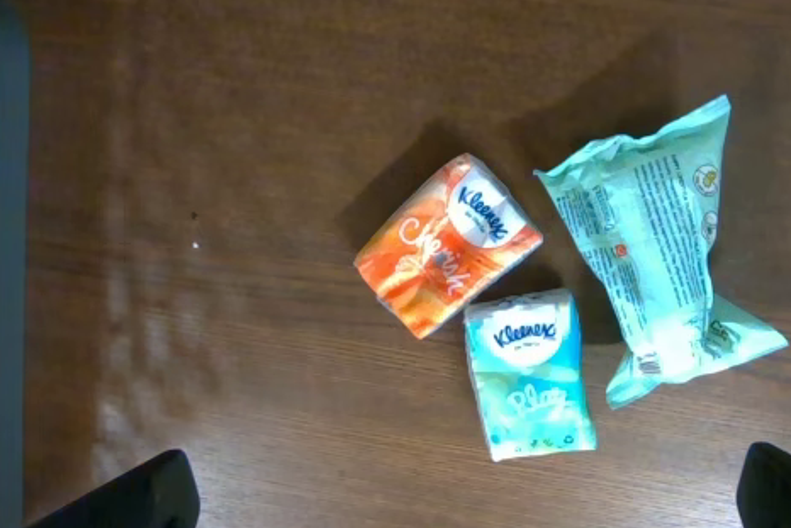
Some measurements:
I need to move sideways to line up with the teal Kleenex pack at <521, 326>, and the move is two centimetres to the right.
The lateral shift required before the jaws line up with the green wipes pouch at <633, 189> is seven centimetres to the right.
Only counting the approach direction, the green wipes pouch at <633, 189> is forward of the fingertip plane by fourteen centimetres.
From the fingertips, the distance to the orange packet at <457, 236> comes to sixteen centimetres.
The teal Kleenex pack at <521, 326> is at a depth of twenty-five centimetres.
